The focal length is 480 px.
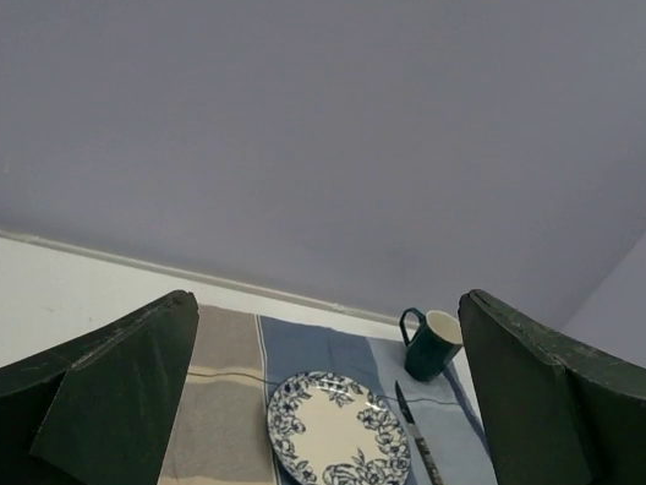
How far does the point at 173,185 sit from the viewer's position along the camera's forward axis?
2.568 feet

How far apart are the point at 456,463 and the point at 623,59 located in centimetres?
70.1

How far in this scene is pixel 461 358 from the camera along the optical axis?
958mm

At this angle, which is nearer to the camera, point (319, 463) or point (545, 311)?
point (319, 463)

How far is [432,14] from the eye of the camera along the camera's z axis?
2.242 feet

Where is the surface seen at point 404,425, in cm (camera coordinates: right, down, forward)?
(12.7, 28.5, 73.5)

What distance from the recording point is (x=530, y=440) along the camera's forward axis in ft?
0.31

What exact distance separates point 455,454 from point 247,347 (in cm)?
36.3

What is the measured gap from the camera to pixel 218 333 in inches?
29.53

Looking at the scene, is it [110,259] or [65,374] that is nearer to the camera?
[65,374]

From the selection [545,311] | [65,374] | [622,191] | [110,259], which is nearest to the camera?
[65,374]

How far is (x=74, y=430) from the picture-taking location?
0.09m

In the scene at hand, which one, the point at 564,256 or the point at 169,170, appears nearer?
the point at 169,170

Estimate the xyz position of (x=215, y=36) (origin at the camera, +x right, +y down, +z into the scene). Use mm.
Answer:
(-147, -284, 667)

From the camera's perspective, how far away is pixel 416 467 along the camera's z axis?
0.68 metres

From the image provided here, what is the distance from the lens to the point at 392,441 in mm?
691

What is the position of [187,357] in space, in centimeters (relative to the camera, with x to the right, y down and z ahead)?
(-4.1, 3.5, 14.7)

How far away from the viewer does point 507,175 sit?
2.795 ft

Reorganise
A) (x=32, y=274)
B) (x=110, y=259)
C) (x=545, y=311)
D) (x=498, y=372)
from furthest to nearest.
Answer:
(x=545, y=311)
(x=110, y=259)
(x=32, y=274)
(x=498, y=372)

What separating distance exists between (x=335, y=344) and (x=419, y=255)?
244 mm

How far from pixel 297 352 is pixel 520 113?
1.783ft

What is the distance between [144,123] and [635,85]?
805 millimetres

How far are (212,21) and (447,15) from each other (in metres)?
0.33
